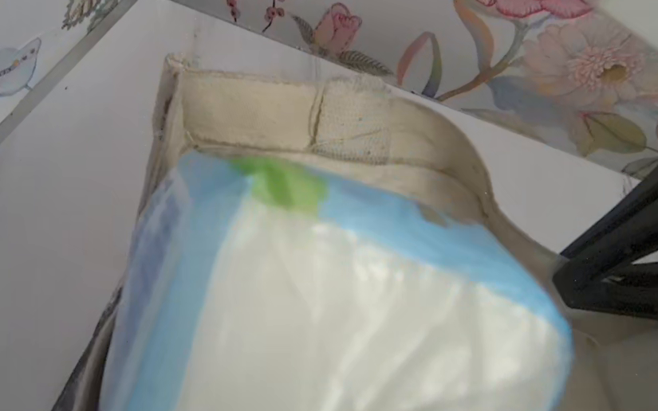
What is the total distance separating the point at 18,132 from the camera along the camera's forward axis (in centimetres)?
49.0

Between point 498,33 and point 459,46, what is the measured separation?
0.138 ft

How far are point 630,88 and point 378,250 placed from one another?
585mm

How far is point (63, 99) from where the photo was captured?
518 mm

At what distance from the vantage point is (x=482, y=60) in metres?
0.597

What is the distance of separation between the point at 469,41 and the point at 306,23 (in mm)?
189

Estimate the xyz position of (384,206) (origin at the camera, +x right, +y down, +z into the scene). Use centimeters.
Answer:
(0.7, 0.0, 7.0)

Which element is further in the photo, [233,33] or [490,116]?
[490,116]

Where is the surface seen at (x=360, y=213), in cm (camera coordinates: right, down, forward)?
(0.3, 0.1, 6.7)

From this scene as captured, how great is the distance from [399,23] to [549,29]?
0.147 m

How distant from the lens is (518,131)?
64.4 centimetres

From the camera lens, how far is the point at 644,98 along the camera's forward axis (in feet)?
1.858

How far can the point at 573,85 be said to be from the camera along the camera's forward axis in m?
0.582

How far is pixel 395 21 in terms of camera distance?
0.598m

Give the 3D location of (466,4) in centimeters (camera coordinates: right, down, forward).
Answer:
(13.6, -19.3, 55.4)

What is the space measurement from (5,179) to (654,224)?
1.592ft

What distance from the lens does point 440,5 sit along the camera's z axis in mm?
565

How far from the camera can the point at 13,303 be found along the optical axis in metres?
0.409

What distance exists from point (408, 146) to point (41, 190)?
0.363 m
